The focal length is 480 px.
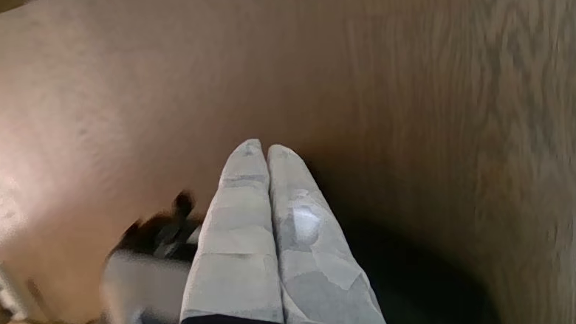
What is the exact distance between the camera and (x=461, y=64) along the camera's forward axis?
0.535 m

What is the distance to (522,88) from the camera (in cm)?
52.3

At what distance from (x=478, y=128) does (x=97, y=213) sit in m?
0.741

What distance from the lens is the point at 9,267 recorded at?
1289mm

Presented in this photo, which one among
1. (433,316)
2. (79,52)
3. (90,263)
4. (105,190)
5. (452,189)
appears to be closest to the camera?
(433,316)

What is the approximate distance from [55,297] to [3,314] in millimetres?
350

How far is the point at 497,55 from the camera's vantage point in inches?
20.40

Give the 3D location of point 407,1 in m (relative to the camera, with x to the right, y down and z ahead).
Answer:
(0.122, -0.168, 0.525)

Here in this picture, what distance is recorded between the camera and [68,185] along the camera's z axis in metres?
0.945

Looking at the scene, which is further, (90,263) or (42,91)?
(90,263)

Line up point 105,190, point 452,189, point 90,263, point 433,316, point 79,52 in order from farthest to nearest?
point 90,263
point 105,190
point 79,52
point 452,189
point 433,316

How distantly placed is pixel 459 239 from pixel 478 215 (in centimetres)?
4.6

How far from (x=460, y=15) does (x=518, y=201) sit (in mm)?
225

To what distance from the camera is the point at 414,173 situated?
2.024 ft

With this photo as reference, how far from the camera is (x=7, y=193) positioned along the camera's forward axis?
3.530 ft

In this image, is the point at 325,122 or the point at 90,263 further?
the point at 90,263

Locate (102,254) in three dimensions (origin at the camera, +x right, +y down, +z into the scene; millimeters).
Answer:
(-422, 209, 1024)

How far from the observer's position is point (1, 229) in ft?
3.907

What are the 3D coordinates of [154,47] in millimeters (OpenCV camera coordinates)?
(-197, -169, 688)

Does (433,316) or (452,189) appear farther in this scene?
(452,189)

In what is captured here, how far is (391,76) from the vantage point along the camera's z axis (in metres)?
0.570

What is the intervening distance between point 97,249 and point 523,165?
85.3 cm

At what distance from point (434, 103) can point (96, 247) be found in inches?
31.51
